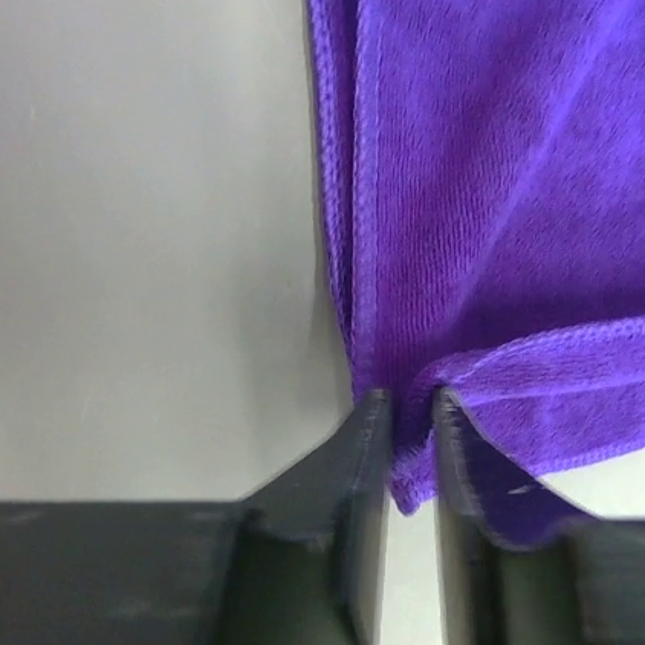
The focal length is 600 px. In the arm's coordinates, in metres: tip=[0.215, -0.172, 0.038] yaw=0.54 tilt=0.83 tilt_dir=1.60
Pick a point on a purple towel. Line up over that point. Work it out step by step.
Purple towel: at (606, 168)
Going straight down, the gripper lands at: (408, 403)
Error right in the image ~ 0.079 m
Error up in the image ~ 0.061 m
Image right, in the arm's axes = (cos(yaw), sin(yaw)) = (cos(0.54), sin(0.54)) = (0.858, 0.514)
Image up, in the arm's axes = (-sin(yaw), cos(yaw)) = (-0.514, 0.858)
Move = error right * image right + error up * image up = 0.079 * (0.858, 0.514) + 0.061 * (-0.514, 0.858) = (0.036, 0.093) m
Goal = tip + move = (0.215, -0.172) + (0.036, 0.093) = (0.251, -0.079) m
Distance to move = sqrt(0.036**2 + 0.093**2) = 0.100 m
Lined up already (within 0.02 m)? 0.100 >= 0.02, so no
